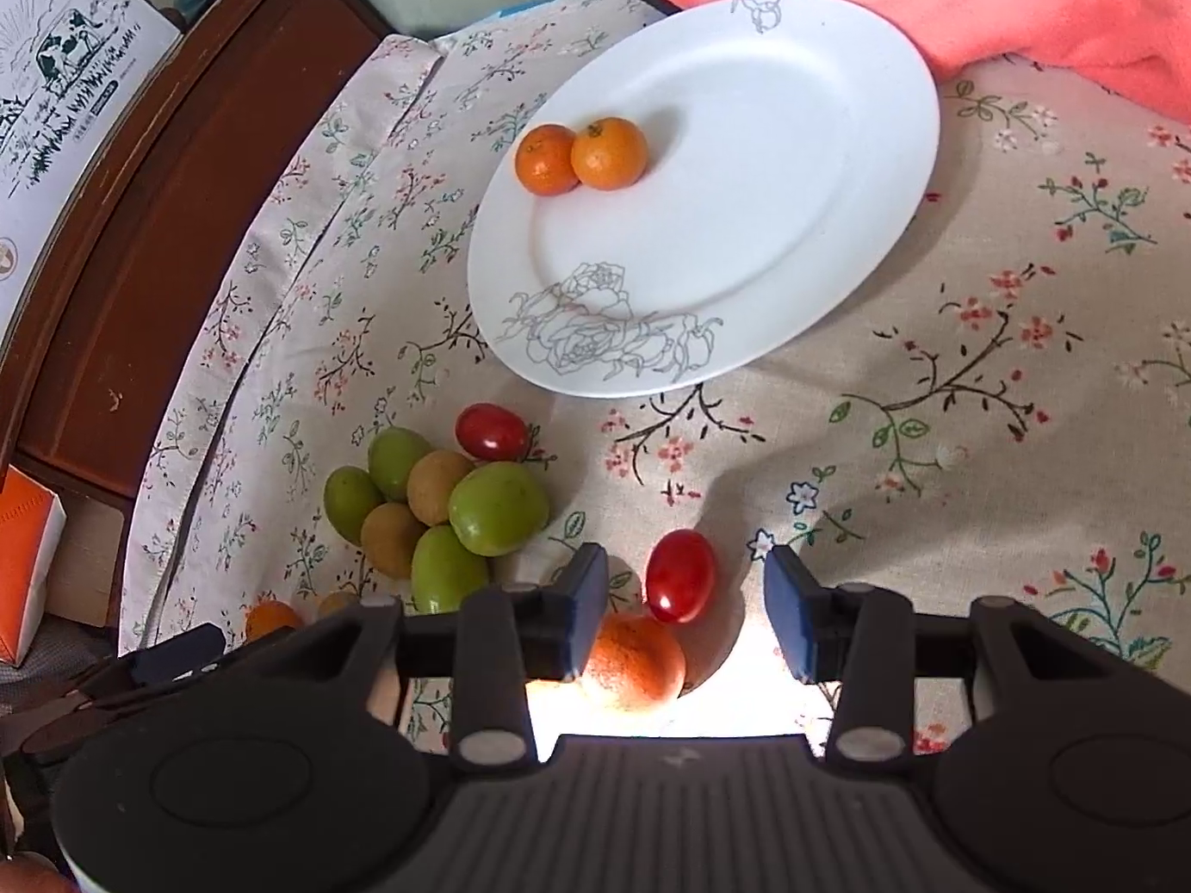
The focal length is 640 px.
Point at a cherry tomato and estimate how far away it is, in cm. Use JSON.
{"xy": [681, 569], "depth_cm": 17.2}
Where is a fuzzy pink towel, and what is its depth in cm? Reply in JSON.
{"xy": [1098, 9], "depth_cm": 15.8}
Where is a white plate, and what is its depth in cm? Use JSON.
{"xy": [786, 114], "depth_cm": 23.0}
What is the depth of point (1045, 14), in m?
0.169
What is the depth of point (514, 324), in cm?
24.1
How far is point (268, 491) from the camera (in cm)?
29.9
